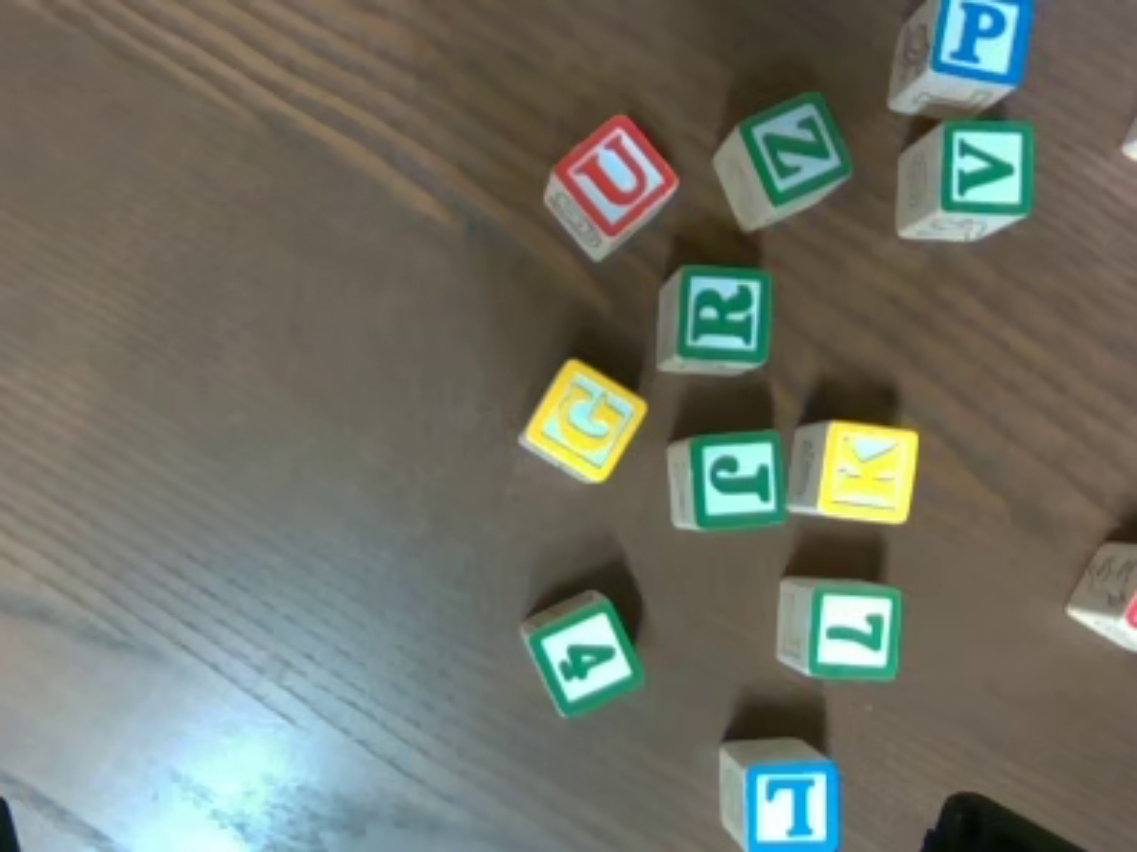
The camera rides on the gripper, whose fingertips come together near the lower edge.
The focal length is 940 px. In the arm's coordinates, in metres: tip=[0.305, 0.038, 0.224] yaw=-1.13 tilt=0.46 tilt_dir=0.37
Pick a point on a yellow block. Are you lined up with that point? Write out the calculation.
Yellow block: at (588, 415)
Where the gripper would land: (435, 613)
Offset right in the image ≈ 0.047 m
Offset up in the image ≈ 0.067 m
Image right, in the arm's axes = (cos(yaw), sin(yaw)) = (cos(-1.13), sin(-1.13)) = (0.427, -0.904)
Image up, in the arm's axes = (-sin(yaw), cos(yaw)) = (0.904, 0.427)
Move = offset right × image right + offset up × image up = 0.047 × (0.427, -0.904) + 0.067 × (0.904, 0.427) = (0.081, -0.014) m
Goal = tip + move = (0.305, 0.038) + (0.081, -0.014) = (0.386, 0.024) m
Distance to move = √(0.081² + (-0.014)²) = 0.082 m
Lined up (within 0.02 m)? 0.082 ≥ 0.02, so no
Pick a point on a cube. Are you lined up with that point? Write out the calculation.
Cube: at (781, 159)
Where the gripper would land: (435, 613)
Offset right in the image ≈ 0.107 m
Offset up in the image ≈ 0.150 m
Image right, in the arm's axes = (cos(yaw), sin(yaw)) = (cos(-1.13), sin(-1.13)) = (0.427, -0.904)
Image up, in the arm's axes = (-sin(yaw), cos(yaw)) = (0.904, 0.427)
Move = offset right × image right + offset up × image up = 0.107 × (0.427, -0.904) + 0.150 × (0.904, 0.427) = (0.181, -0.033) m
Goal = tip + move = (0.305, 0.038) + (0.181, -0.033) = (0.486, 0.005) m
Distance to move = √(0.181² + (-0.033)²) = 0.184 m
Lined up (within 0.02 m)? 0.184 ≥ 0.02, so no
